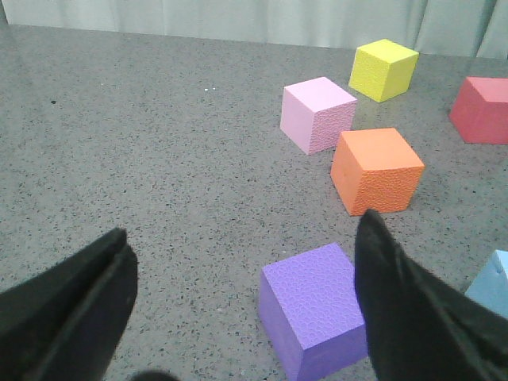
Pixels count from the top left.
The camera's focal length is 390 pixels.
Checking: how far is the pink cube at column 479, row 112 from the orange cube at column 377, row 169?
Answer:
My estimate is 0.206 m.
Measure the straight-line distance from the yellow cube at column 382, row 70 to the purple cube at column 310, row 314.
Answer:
Straight line: 0.392 m.
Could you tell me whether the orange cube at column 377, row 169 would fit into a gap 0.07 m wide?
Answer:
nope
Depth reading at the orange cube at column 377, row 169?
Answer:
About 0.347 m from the camera.
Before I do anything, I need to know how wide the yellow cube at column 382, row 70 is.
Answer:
Maybe 0.088 m.
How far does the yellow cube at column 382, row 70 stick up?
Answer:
It's 0.061 m tall.
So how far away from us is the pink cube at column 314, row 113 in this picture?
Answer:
Looks like 0.419 m.
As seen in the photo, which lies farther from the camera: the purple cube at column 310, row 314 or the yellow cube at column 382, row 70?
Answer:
The yellow cube is the more distant one.
